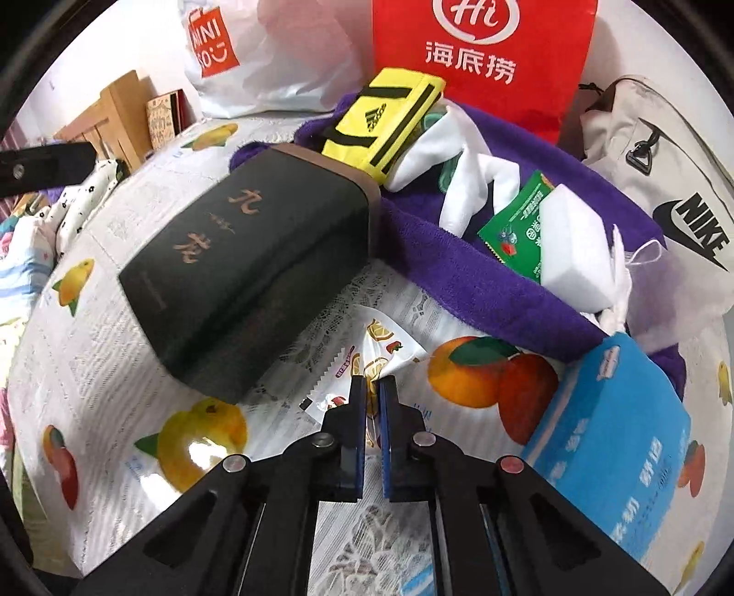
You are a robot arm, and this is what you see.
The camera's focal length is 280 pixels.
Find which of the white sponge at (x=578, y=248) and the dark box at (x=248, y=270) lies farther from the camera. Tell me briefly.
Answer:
the white sponge
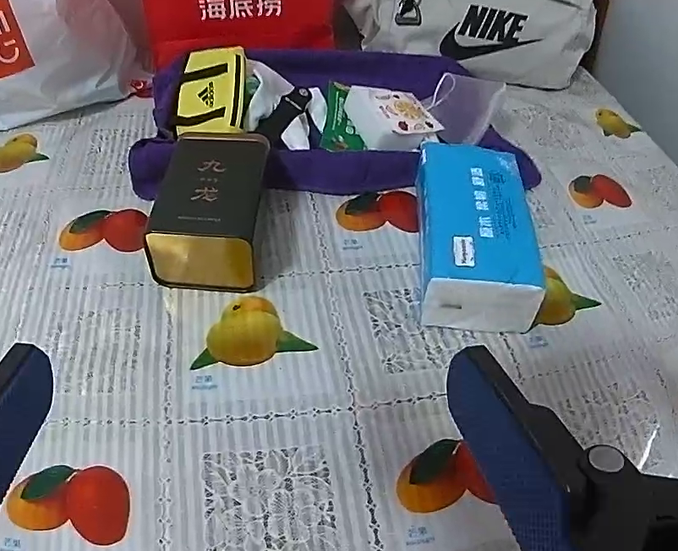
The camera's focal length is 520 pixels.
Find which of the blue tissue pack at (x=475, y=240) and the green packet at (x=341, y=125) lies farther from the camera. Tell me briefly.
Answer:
the green packet
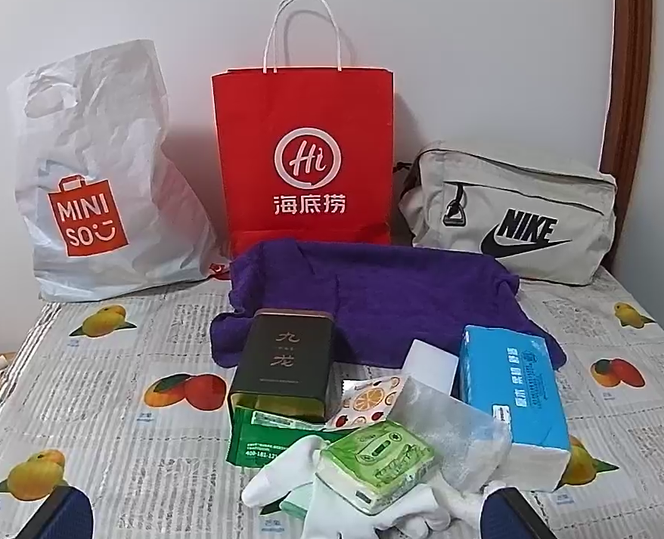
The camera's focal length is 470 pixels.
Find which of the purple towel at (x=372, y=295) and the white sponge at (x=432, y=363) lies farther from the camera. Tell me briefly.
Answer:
the purple towel
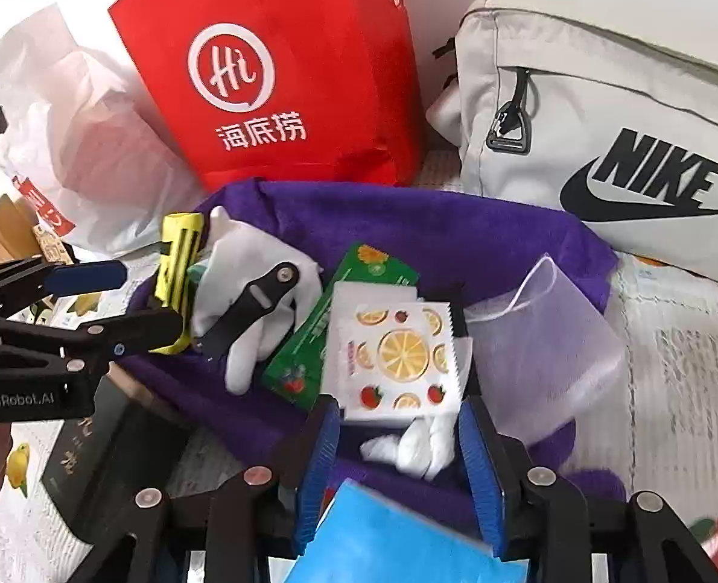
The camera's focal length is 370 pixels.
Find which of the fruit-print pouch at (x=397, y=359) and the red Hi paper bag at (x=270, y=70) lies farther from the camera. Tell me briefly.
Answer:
the red Hi paper bag
